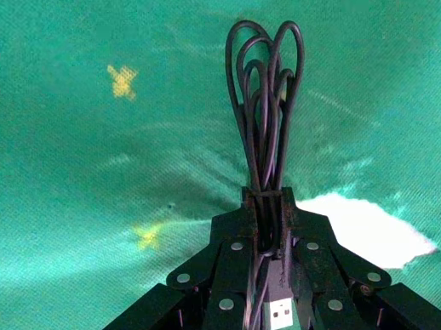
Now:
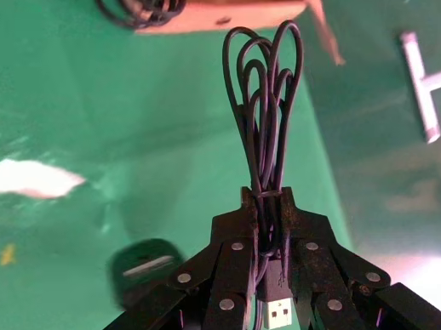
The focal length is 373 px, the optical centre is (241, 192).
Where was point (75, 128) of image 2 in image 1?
out of view
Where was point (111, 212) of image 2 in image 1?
out of view
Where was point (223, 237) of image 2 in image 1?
on the gripper
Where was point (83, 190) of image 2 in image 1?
[431, 267]
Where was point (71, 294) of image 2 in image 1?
out of view
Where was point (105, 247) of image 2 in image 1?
out of view
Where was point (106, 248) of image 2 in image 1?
out of view
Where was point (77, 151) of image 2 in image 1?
[439, 198]
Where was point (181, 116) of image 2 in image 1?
out of view
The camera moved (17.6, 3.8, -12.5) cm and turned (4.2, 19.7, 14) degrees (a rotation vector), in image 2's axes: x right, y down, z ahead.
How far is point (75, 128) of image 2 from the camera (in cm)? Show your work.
Same point in image 1: out of view, so can't triangulate
Estimated depth ≈ 33.0 cm
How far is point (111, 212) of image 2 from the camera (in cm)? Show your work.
Same point in image 1: out of view, so can't triangulate
Estimated depth ≈ 33.9 cm
